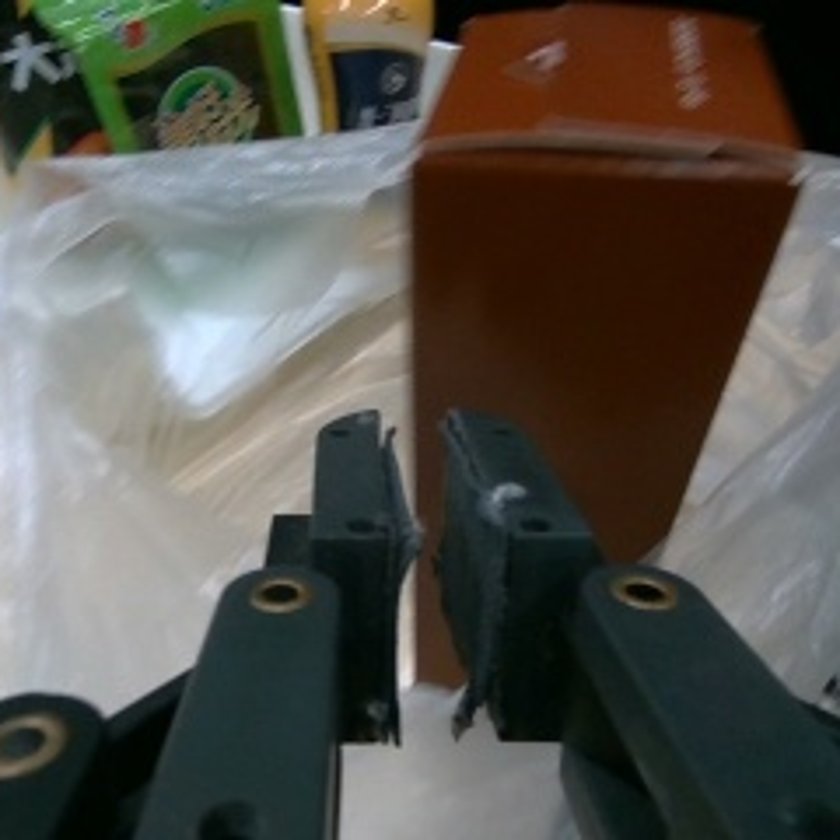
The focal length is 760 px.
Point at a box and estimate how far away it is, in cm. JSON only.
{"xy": [603, 194], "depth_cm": 9.8}
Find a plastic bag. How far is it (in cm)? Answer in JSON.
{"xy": [813, 512], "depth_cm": 16.6}
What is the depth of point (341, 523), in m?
0.080
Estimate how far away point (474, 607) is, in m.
0.083
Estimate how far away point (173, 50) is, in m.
0.330
